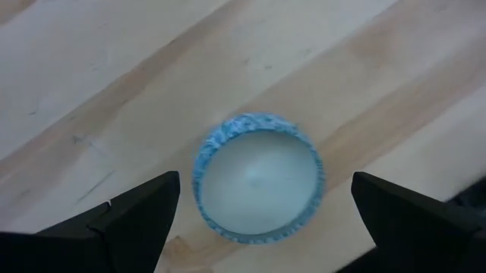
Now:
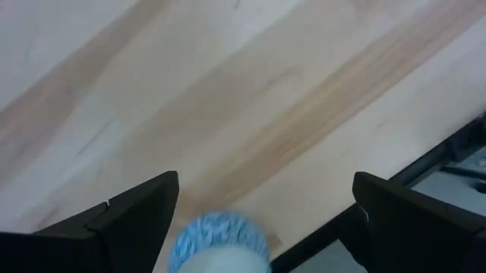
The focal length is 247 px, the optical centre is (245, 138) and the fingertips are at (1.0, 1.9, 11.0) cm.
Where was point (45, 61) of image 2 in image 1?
[52, 113]
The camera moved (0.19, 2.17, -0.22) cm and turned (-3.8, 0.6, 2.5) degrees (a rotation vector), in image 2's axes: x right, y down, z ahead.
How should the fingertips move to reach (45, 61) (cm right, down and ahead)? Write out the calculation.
In image 1: (52, 113)
Lens distortion: small
Without the rotation = (52, 113) rotated by (3.8, -0.6, -2.5) degrees = (45, 105)
Disparity in y = 105 - 61 = 44 px
Pixels from centre = 105 - 138 = -33 px
Depth = (focal length * move down - pixels from centre * move ahead) / disparity = (247 * 2.17 - (-33) * (-0.22)) / 44 = (535.99 - 7.26) / 44 = 528.73 / 44 = 12.0 cm
Right of the camera ~ -9.9 cm
Down from the camera ~ -3.8 cm
Offset = (right, down, depth) - fingertips = (-9.9, -3.8, 12.0) - (1.0, 1.9, 11.0) = (-10.9, -5.7, 1.0) cm
Between the fingers? no
